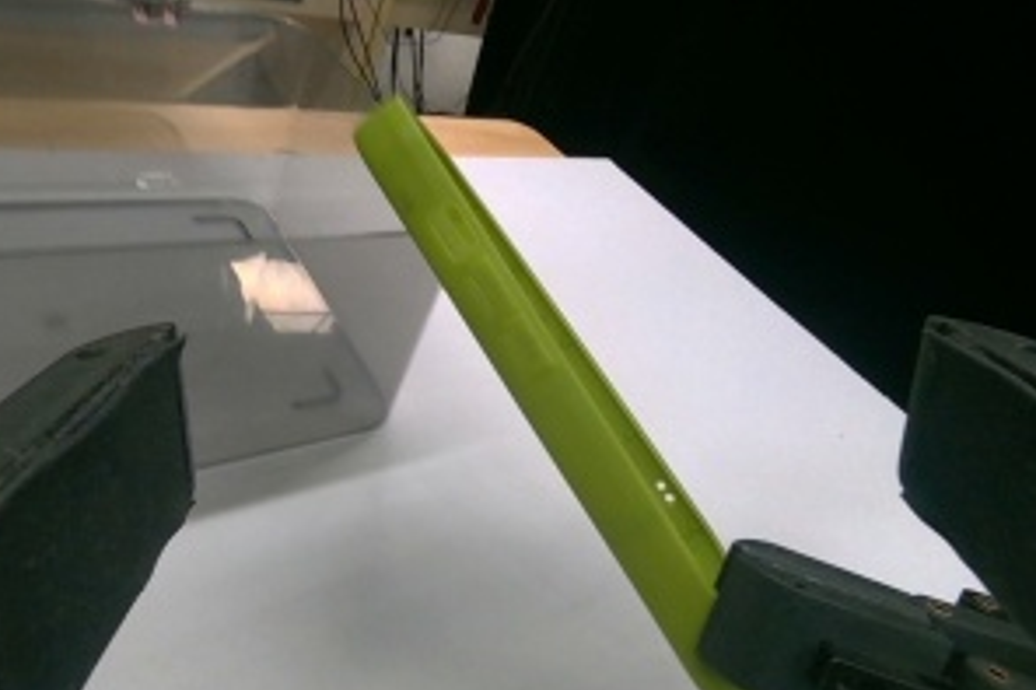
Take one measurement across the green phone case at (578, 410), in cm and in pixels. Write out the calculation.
True size ≈ 12.5 cm
Opposite edges: (384, 102), (707, 614)
Size in pixels = √((707 − 384)² + (614 − 102)²) = 605 px
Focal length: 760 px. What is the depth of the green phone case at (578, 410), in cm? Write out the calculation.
Depth = focal length × true size / size in pixels = 760 × 12.5 / 605 = 15.7 cm
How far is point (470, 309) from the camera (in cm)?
16.3
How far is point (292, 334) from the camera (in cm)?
23.7
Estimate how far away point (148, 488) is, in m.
0.079
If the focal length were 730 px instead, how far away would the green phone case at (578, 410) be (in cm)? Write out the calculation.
Depth = focal length × true size / size in pixels = 730 × 12.5 / 605 = 15.1 cm
